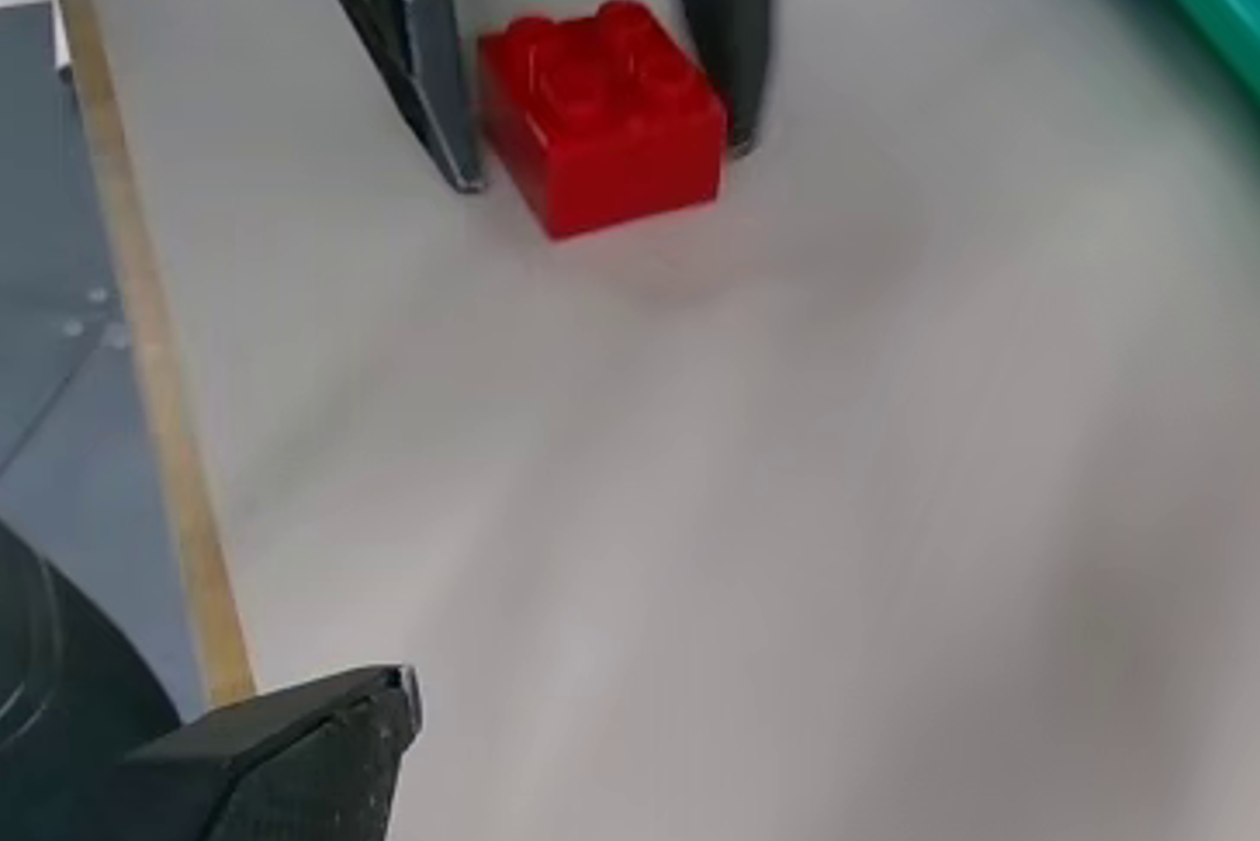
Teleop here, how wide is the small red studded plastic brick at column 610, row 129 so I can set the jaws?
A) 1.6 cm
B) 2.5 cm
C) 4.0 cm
C

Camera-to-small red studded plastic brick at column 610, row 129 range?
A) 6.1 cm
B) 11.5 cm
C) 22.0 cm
C

